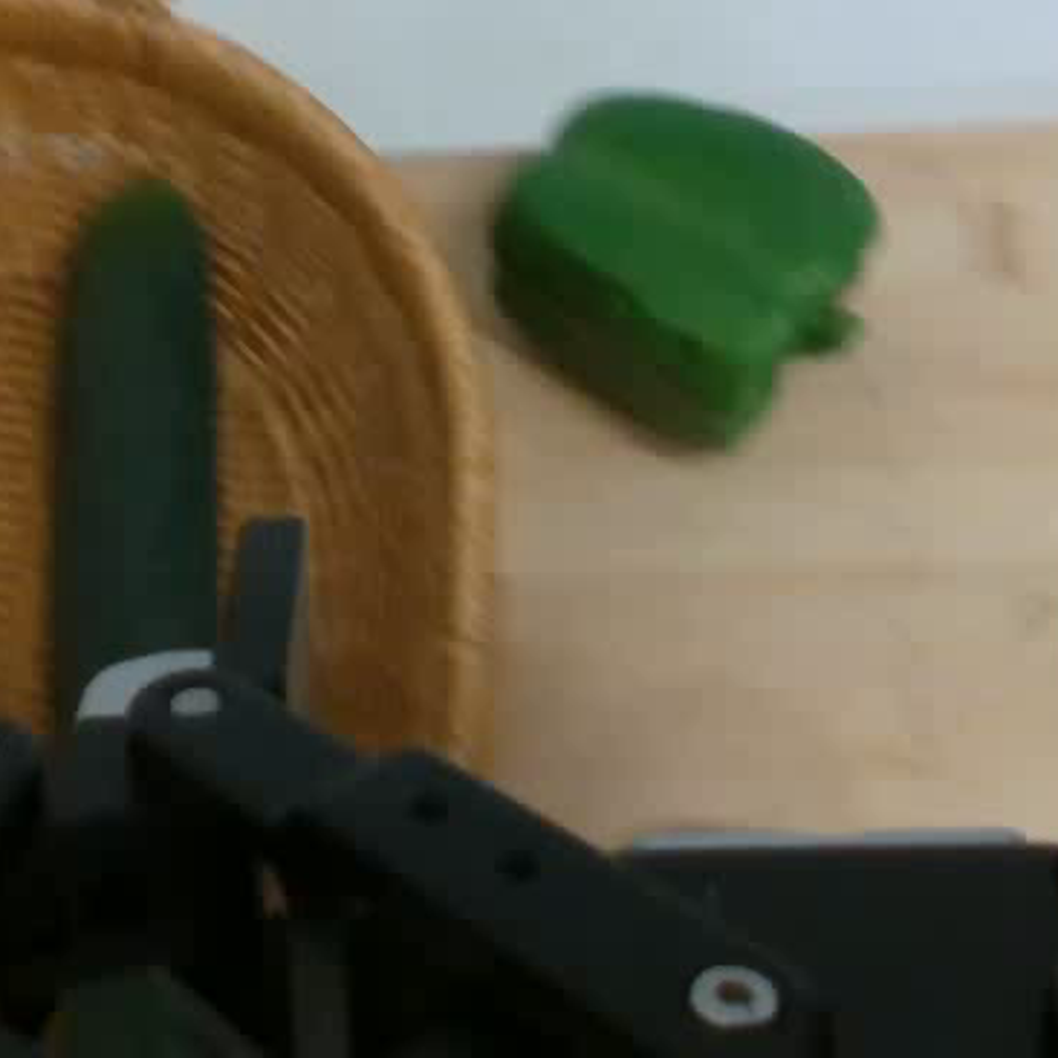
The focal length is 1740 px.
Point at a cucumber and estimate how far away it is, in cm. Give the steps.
Pixel: (134, 426)
Endpoints: (53, 450), (215, 450)
Apparent size = 215 − 53 = 162 px
True size ≈ 3.7 cm
Distance = focal length × true size ÷ apparent size = 1740 × 3.7 ÷ 162 = 39.7 cm
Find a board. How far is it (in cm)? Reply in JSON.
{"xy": [923, 539], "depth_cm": 42.3}
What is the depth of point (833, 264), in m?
0.389
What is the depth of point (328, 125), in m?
0.396
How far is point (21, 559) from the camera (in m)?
0.431
